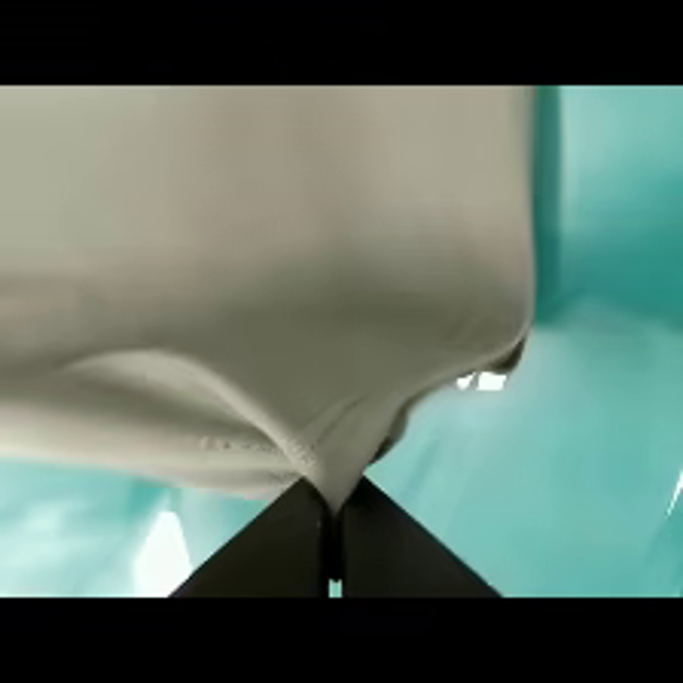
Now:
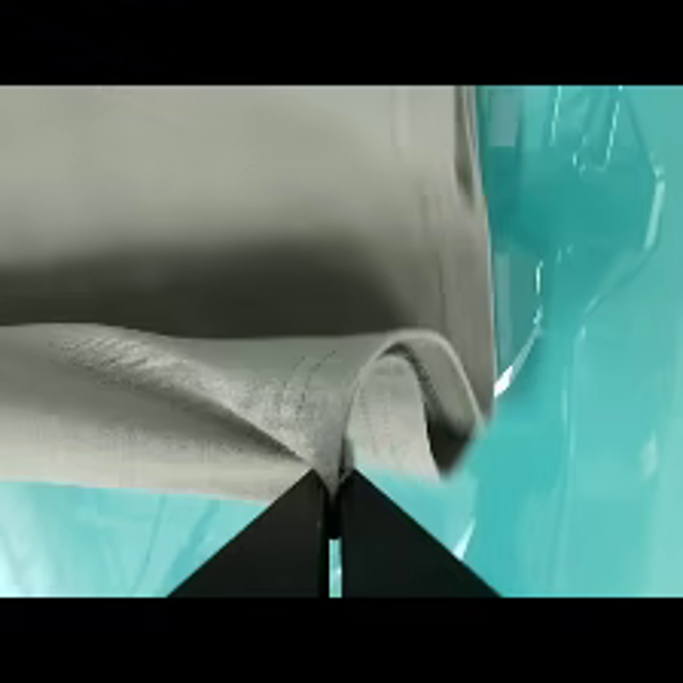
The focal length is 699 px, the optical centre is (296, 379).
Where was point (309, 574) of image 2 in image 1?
on the gripper
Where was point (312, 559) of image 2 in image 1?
on the gripper
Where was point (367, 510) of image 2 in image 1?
on the gripper
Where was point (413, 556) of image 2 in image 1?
on the gripper
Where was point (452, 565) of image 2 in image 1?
on the gripper
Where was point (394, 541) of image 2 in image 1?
on the gripper
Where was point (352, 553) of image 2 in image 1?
on the gripper
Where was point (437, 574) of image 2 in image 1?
on the gripper
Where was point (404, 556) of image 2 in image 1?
on the gripper
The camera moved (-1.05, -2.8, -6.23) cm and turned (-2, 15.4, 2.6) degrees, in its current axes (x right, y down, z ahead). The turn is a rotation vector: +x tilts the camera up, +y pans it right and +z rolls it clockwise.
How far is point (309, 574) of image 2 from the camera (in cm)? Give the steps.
Same point in image 1: it moves with the camera, so can't triangulate
Estimated depth: about 11.0 cm
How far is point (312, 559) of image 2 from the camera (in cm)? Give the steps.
Same point in image 1: it moves with the camera, so can't triangulate
Estimated depth: about 11.4 cm
